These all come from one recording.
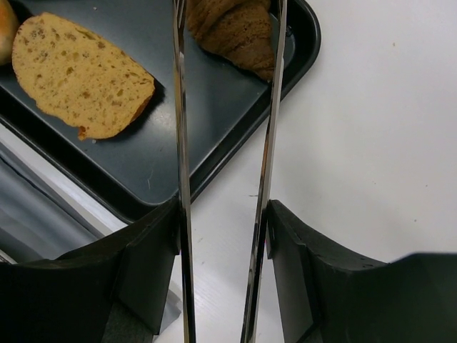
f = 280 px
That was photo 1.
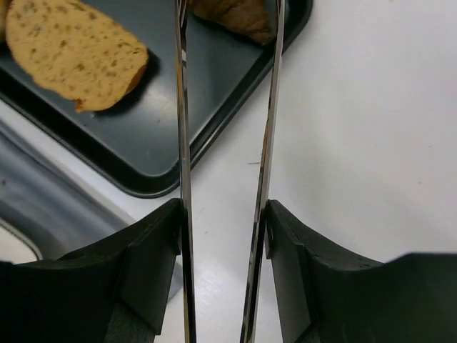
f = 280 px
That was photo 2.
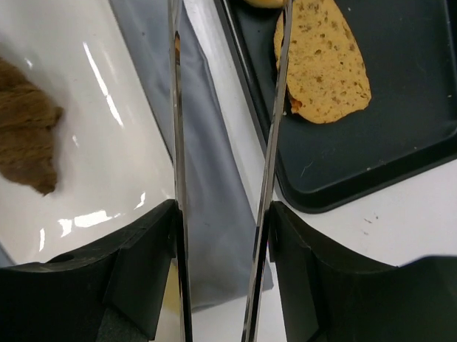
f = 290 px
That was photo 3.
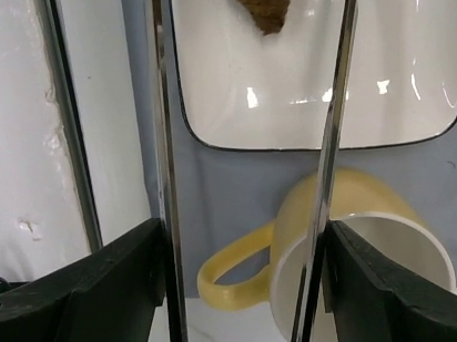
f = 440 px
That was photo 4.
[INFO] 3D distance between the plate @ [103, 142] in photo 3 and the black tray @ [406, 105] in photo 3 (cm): 30
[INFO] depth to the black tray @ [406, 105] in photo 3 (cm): 30
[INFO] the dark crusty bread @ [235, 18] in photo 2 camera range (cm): 22
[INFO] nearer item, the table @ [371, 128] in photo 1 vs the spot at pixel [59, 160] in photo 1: spot at pixel [59, 160] in photo 1
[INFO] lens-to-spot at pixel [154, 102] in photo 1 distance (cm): 25
